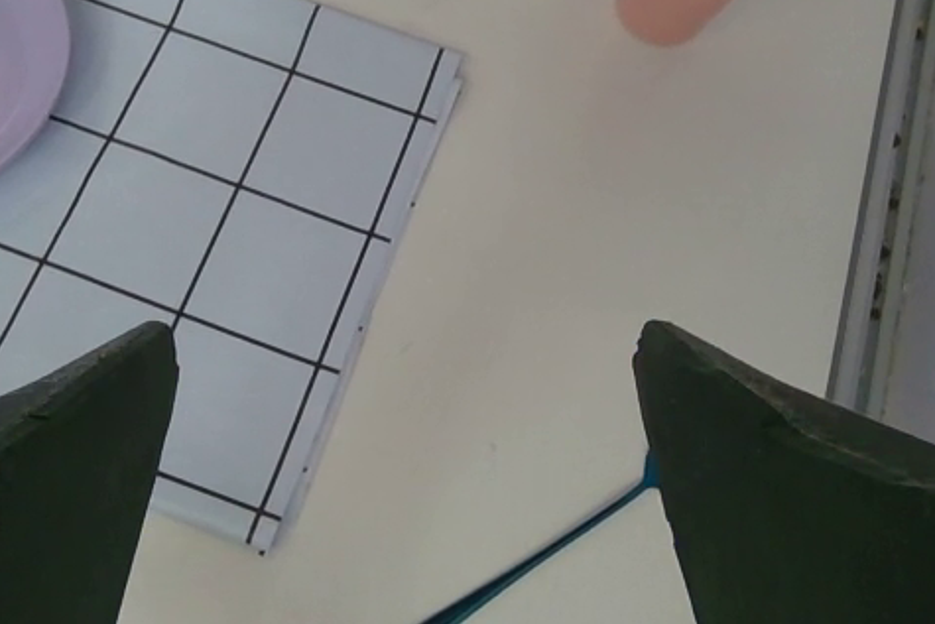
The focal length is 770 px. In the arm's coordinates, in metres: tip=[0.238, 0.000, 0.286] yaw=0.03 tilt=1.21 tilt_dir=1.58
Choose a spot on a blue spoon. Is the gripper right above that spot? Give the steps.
Blue spoon: pixel (453, 615)
Going straight down, the gripper lands at: (377, 441)
Offset right in the image ≈ 0.039 m
Offset up in the image ≈ -0.086 m
Image right, in the arm's axes = (cos(yaw), sin(yaw)) = (cos(0.03), sin(0.03)) = (1.000, 0.030)
Image up, in the arm's axes = (-sin(yaw), cos(yaw)) = (-0.030, 1.000)
Move = offset right · image right + offset up · image up = 0.039 · (1.000, 0.030) + (-0.086) · (-0.030, 1.000) = (0.042, -0.085) m
Goal = tip + move = (0.238, 0.000) + (0.042, -0.085) = (0.280, -0.085) m
Length of the move = √(0.042² + (-0.085)²) = 0.095 m
Lined up (within 0.02 m)? 0.095 ≥ 0.02, so no
